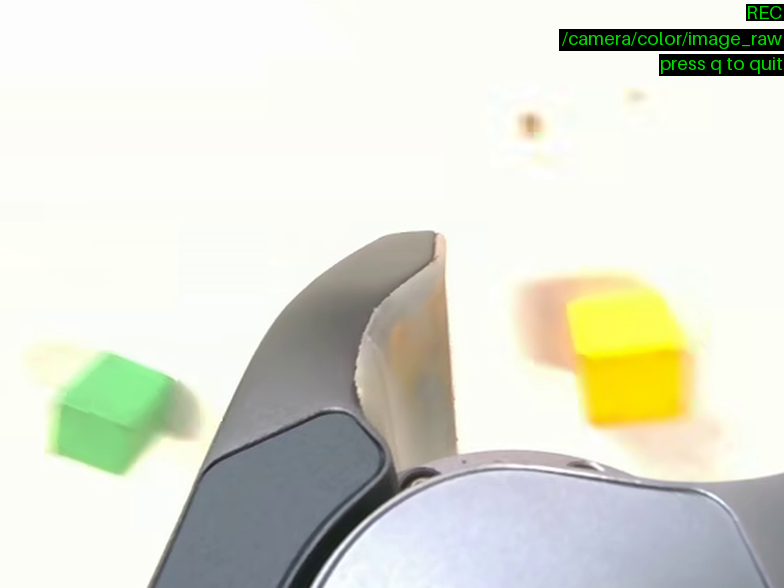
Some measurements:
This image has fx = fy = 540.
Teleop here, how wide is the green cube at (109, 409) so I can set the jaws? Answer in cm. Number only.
4.9
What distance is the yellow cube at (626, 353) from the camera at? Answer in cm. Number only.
21.8
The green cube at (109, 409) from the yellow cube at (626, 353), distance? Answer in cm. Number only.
24.2
